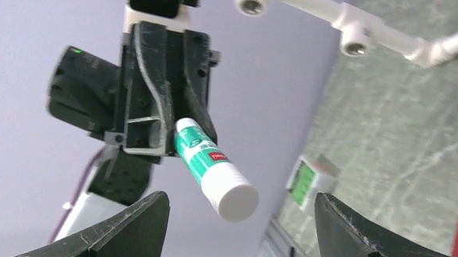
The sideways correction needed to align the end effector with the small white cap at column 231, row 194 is 0.004 meters left.
